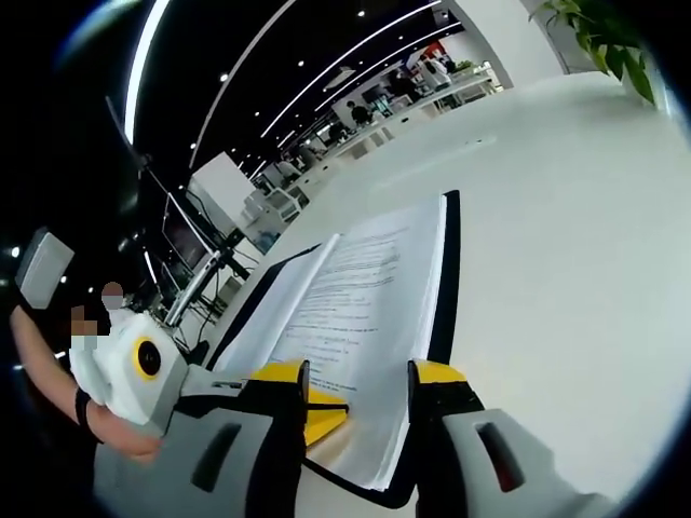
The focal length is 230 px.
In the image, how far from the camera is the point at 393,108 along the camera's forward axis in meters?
3.382

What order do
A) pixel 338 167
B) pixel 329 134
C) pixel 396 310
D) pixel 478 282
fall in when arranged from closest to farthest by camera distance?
1. pixel 478 282
2. pixel 396 310
3. pixel 338 167
4. pixel 329 134

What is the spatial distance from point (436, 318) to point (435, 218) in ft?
0.421

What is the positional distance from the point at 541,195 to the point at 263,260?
0.724 metres

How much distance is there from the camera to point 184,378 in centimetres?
12.2

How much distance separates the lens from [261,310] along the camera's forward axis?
38.9 centimetres

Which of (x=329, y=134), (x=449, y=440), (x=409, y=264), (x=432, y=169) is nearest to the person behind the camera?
(x=449, y=440)

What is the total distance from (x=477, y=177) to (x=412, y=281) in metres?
0.181

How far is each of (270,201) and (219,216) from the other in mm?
1450

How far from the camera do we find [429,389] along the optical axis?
0.083 m

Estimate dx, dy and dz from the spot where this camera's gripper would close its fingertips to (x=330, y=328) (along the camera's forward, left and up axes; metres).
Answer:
(0.084, 0.027, 0.001)

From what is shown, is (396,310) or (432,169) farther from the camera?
(432,169)

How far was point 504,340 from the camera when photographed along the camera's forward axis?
0.356ft

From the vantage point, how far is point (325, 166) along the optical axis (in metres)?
2.593

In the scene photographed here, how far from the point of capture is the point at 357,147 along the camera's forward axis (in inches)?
107.78

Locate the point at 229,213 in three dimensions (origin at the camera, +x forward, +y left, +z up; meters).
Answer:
(3.843, 2.414, 0.995)

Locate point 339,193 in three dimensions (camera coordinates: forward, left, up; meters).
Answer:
(0.686, 0.047, 0.221)

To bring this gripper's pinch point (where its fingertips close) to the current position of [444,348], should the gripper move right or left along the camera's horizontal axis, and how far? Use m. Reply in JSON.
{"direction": "right", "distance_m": 0.054}

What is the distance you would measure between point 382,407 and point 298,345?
125mm

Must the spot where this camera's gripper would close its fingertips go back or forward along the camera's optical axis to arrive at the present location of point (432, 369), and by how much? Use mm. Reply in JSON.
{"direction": "back", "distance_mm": 28}

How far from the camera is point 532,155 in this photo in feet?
0.662

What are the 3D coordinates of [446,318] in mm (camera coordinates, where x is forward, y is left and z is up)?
(149, -65, -38)

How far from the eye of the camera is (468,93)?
2.621 meters

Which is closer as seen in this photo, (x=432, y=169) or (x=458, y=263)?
(x=458, y=263)

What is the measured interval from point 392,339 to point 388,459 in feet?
0.281

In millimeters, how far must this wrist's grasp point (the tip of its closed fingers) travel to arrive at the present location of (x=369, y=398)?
26
